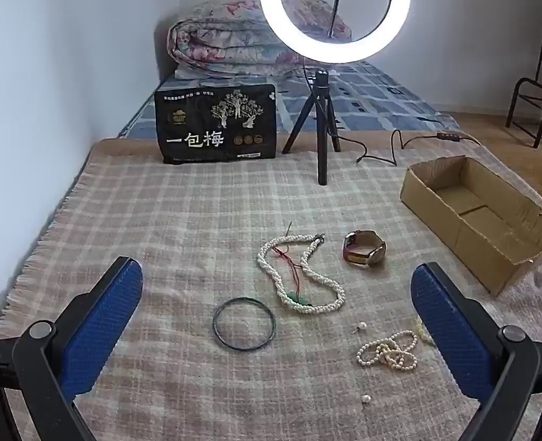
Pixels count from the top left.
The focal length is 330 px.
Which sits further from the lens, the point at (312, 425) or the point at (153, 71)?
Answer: The point at (153, 71), by depth.
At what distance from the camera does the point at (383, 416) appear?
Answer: Estimated at 0.264 m.
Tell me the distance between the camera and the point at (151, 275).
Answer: Depth: 0.396 m.
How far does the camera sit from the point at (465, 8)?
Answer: Roughly 1.413 m.
